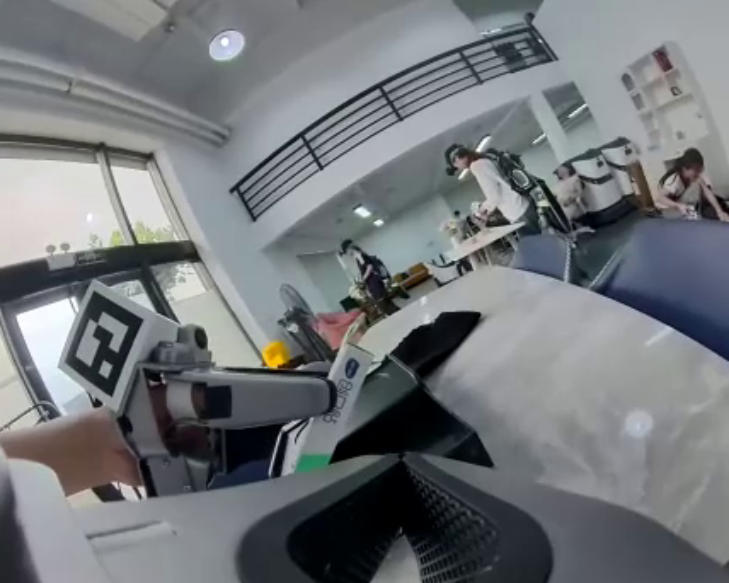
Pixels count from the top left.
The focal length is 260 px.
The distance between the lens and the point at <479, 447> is 19.1 cm.
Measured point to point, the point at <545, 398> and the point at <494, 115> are 466.7 cm apart.
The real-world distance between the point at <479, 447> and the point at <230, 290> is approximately 390.8 cm.
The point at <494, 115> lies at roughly 340.5 cm from the camera.
